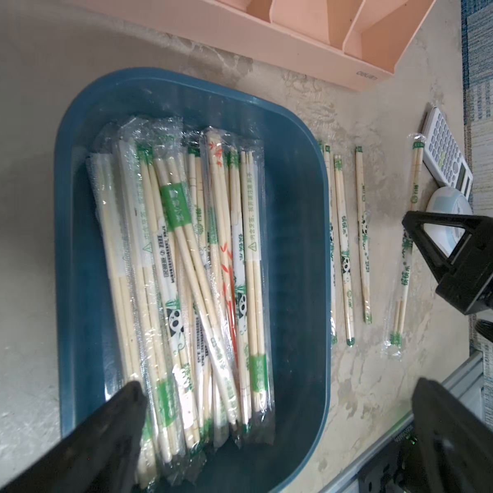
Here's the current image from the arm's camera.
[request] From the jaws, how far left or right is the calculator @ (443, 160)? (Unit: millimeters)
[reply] 247 to the right
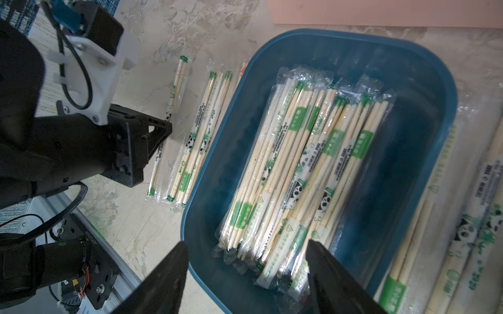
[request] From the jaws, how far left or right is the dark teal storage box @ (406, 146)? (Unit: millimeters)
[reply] 139 to the right
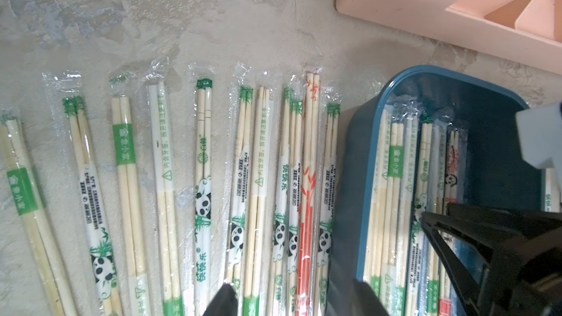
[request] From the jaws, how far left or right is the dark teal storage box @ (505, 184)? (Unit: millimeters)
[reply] 183 to the right
